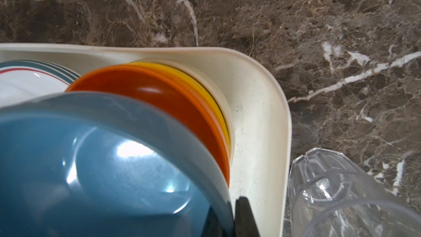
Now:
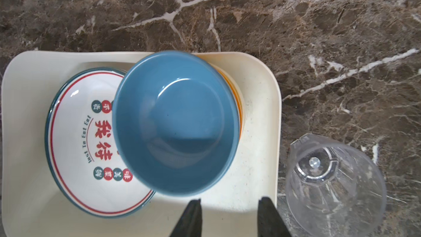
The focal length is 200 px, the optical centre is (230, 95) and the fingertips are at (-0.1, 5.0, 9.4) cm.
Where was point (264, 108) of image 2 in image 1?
[260, 115]
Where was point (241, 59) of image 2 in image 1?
[228, 57]
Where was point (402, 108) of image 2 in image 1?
out of view
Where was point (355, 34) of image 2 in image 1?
[391, 12]
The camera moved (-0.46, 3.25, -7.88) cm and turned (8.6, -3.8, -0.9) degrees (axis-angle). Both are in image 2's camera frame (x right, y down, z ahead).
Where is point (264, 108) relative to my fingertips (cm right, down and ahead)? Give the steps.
In image 1: (260, 115)
Lens distortion: small
Without the rotation = (260, 115) rotated by (-8.6, 3.8, 0.9) degrees = (274, 147)
Disparity in y = 147 - 108 = 39 px
Pixels from centre = 147 - 95 = 52 px
Depth = (focal length * move down - pixels from centre * move ahead) / disparity = (200 * 3.25 - 52 * (-7.88)) / 39 = (650 - (-409.76)) / 39 = 1059.76 / 39 = 27.2 cm
Right of the camera = (x - centre x) * depth / focal length = (264 - 230) * 27.2 / 200 = 4.6 cm
Down from the camera = (y - centre y) * depth / focal length = (108 - 95) * 27.2 / 200 = 1.8 cm
Offset = (right, down, depth) - fingertips = (4.6, 1.8, 27.2) - (-0.1, 5.0, 9.4) = (4.7, -3.2, 17.8) cm
Is that point where the fingertips would close? no
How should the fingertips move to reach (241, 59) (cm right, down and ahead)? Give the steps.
In image 1: (228, 57)
Lens distortion: small
Without the rotation = (228, 57) rotated by (-8.6, 3.8, 0.9) degrees = (242, 88)
Disparity in y = 88 - 59 = 29 px
Pixels from centre = 88 - 95 = -7 px
Depth = (focal length * move down - pixels from centre * move ahead) / disparity = (200 * 3.25 - (-7) * (-7.88)) / 29 = (650 - 55.16) / 29 = 594.84 / 29 = 20.5 cm
Right of the camera ≈ 1.1 cm
Down from the camera ≈ -3.4 cm
Offset = (right, down, depth) - fingertips = (1.1, -3.4, 20.5) - (-0.1, 5.0, 9.4) = (1.2, -8.4, 11.1) cm
Is that point where the fingertips would close? no
